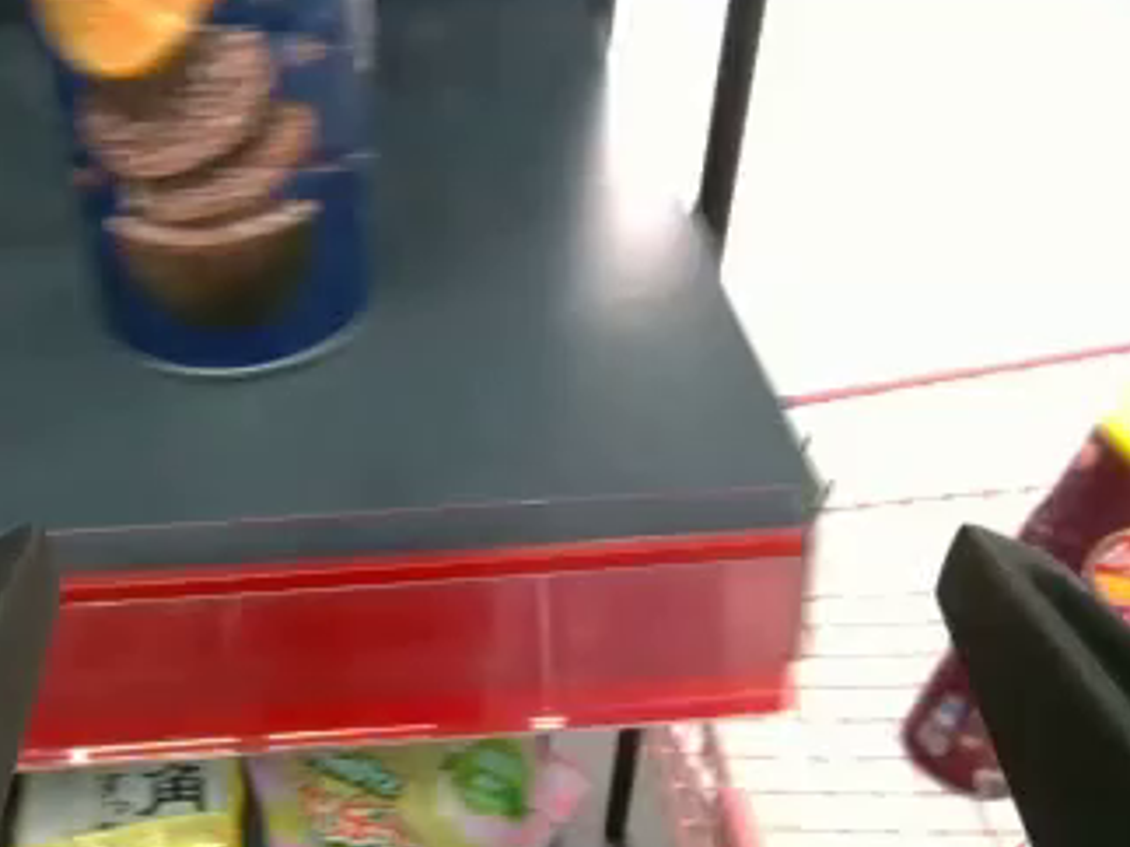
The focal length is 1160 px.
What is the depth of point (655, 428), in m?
0.223
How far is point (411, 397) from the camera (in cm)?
23.6
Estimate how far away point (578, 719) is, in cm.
22.6
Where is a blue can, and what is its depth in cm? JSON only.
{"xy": [208, 169], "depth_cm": 21.1}
